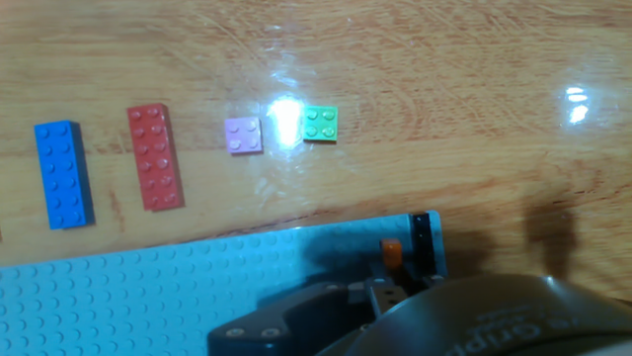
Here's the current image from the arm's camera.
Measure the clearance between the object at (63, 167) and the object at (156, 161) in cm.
2.4 cm
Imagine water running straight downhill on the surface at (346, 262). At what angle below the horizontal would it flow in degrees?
3°
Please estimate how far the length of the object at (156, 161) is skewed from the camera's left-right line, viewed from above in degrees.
81°
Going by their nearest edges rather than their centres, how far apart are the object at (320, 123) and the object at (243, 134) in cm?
2.0 cm
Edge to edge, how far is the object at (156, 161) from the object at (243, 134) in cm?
2.4 cm
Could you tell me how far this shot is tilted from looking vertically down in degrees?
2°
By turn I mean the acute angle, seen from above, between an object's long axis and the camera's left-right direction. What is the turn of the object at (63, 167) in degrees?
81°
